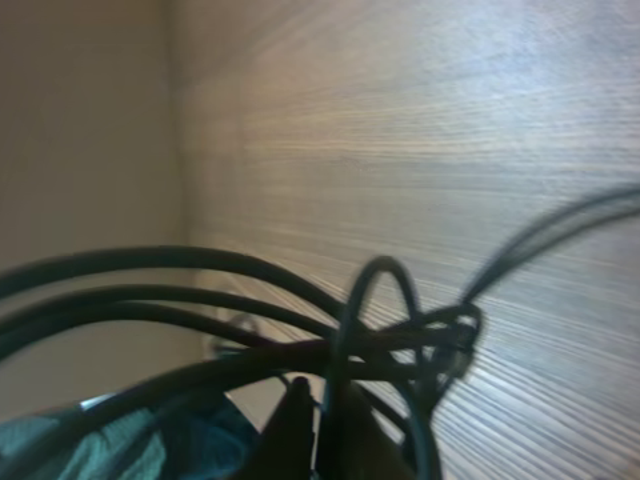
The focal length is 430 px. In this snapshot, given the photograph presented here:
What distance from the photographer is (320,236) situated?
0.419 m

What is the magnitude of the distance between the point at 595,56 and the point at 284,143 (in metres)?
0.301

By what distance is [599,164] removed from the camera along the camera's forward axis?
0.206 m

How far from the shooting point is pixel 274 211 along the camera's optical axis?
0.491 metres

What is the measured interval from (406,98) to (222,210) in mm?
384

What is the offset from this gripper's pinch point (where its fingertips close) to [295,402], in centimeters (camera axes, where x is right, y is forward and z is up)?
(-0.5, -1.7, 0.5)

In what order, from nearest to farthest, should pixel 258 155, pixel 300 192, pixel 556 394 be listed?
pixel 556 394
pixel 300 192
pixel 258 155

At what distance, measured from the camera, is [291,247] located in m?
0.471

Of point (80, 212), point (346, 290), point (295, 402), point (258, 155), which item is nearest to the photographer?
point (295, 402)

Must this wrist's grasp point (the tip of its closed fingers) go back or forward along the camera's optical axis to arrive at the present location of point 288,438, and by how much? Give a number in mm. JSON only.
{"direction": "back", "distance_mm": 30}

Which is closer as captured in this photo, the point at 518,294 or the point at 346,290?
the point at 518,294

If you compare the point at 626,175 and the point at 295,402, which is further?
the point at 626,175

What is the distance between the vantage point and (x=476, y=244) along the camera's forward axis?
271mm

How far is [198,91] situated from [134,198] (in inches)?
8.60

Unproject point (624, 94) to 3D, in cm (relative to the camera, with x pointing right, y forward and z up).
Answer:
(13.8, 19.2, 6.6)

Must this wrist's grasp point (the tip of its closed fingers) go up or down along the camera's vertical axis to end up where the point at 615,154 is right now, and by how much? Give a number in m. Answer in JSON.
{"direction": "up", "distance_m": 0.075}

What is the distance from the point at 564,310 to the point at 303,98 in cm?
28.8

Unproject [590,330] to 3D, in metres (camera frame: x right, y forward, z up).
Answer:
(0.140, 0.222, -0.047)

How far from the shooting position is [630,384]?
0.209 m

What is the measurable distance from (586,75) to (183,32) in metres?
0.597

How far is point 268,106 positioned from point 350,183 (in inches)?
6.21

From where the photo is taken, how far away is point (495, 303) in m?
0.267

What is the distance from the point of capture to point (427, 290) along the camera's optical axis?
313mm

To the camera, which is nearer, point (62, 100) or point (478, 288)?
point (478, 288)

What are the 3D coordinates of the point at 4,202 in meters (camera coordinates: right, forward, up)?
(-0.460, 0.631, 0.056)

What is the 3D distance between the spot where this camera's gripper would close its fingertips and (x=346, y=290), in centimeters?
30.6

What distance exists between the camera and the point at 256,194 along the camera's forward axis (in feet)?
1.718
